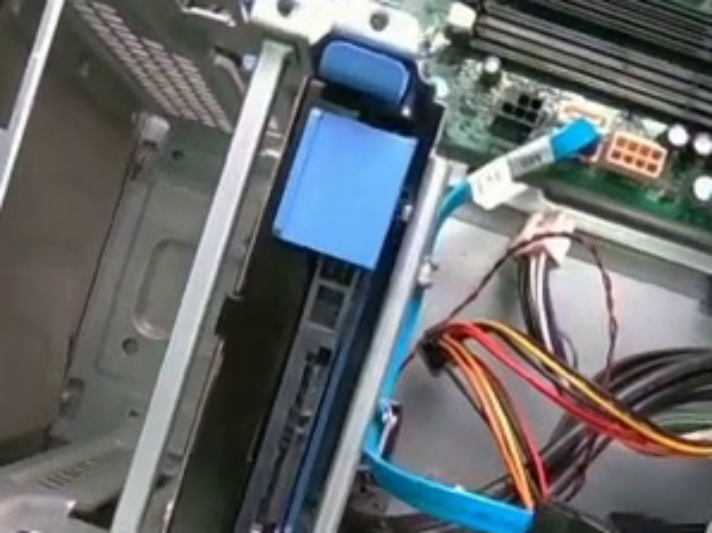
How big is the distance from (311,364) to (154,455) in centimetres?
3.6

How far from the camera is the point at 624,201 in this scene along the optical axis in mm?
330

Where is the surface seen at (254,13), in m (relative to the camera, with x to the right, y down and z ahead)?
(-0.019, -0.047, 0.187)

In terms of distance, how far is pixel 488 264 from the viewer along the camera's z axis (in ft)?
1.098

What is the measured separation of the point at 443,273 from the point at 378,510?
0.095m

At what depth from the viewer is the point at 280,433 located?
0.613 feet

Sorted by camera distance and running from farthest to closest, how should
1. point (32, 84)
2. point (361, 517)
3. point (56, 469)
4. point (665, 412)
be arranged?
point (665, 412), point (361, 517), point (56, 469), point (32, 84)

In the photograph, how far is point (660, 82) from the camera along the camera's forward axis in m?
0.322

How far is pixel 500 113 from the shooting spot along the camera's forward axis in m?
0.320

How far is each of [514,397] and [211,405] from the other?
15.0 cm

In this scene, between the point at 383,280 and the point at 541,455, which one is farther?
the point at 541,455

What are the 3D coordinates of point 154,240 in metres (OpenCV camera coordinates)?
(-0.071, -0.009, 0.340)

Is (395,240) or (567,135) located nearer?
(395,240)

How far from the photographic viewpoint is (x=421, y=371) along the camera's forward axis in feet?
1.097

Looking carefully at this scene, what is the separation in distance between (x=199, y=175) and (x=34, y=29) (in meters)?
0.163

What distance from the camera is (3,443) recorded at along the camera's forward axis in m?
0.272

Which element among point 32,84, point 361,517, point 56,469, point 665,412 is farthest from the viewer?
point 665,412

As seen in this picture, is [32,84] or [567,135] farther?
[567,135]

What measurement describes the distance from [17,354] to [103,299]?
69 mm

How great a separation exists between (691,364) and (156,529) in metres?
0.174

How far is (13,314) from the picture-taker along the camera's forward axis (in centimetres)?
26.0

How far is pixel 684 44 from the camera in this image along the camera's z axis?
32.3cm

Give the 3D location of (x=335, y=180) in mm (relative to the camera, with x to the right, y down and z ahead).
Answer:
(-4, -16, 186)
